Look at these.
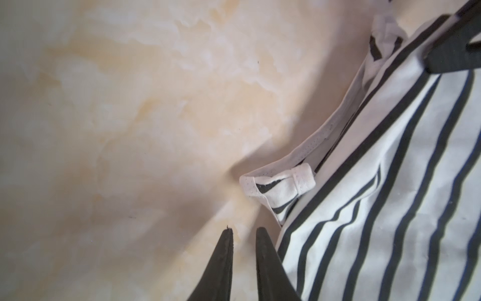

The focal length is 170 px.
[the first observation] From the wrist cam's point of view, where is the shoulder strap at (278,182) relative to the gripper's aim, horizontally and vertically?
right 2.5 centimetres, up 1.8 centimetres

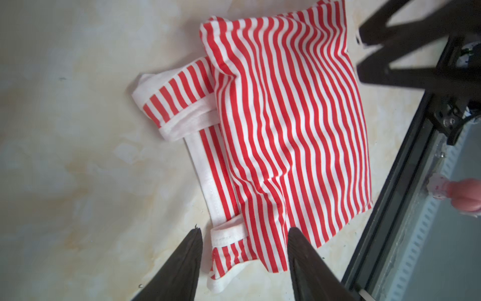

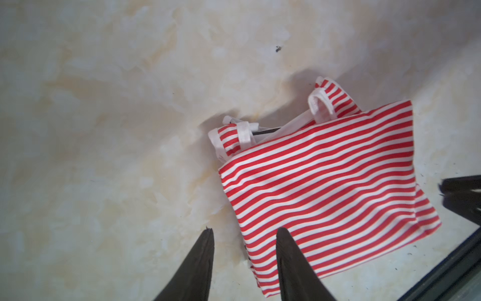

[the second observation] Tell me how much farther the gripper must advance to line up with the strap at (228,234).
4.8 centimetres

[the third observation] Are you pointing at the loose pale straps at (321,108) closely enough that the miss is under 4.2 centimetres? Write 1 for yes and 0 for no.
0

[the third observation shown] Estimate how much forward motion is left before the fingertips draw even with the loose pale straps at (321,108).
14.2 centimetres

